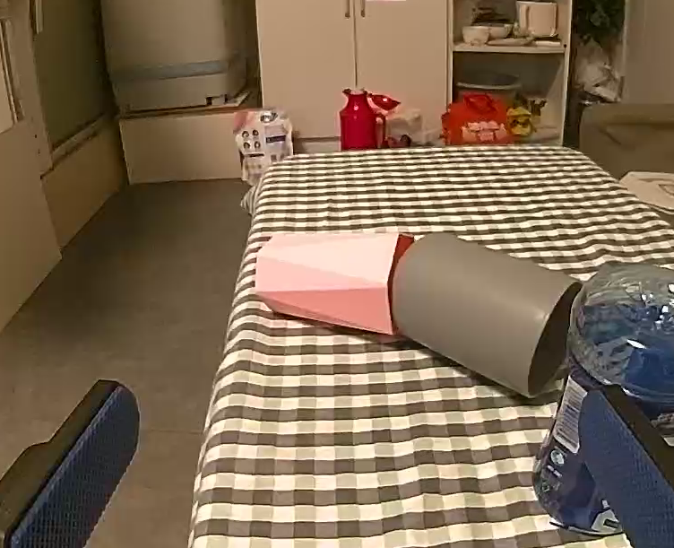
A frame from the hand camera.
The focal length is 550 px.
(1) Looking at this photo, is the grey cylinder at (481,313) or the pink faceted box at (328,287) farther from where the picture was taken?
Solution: the pink faceted box
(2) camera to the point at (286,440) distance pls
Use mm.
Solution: 281 millimeters
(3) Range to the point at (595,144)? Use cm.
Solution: 108.4 centimeters
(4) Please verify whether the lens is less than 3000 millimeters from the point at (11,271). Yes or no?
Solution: yes
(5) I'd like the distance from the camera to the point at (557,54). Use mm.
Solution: 1947 millimeters
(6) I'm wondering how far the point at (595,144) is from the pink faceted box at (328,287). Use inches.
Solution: 38.7 inches
